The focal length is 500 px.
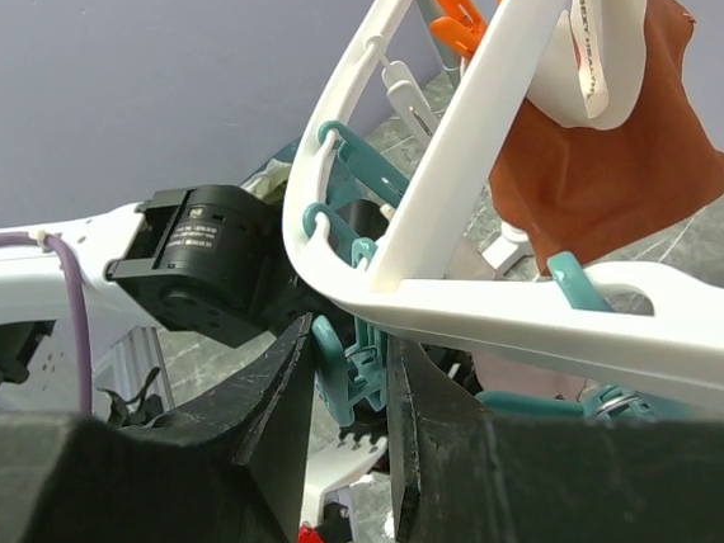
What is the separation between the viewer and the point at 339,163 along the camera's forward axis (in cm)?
21.9

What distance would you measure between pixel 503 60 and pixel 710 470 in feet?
0.37

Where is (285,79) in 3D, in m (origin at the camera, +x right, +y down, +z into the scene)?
(-0.127, -0.317, 0.818)

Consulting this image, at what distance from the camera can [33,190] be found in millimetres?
739

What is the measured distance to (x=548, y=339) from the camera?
91mm

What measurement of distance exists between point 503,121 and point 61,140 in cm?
78.0

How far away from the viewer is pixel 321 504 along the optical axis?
0.956ft

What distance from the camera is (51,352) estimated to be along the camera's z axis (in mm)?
458

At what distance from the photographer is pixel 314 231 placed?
16.6 centimetres

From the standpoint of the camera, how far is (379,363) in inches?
5.81

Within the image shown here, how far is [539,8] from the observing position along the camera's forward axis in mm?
131

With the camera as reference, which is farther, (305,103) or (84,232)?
(305,103)

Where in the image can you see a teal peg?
[333,346]

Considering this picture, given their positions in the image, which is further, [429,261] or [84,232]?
[84,232]

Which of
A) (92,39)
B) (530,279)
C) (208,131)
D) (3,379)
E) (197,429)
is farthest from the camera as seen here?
(208,131)

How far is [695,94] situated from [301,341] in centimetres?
56.0

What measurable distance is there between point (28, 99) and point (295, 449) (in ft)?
2.54

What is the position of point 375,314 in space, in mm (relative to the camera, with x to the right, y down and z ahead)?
(3, 10, 121)
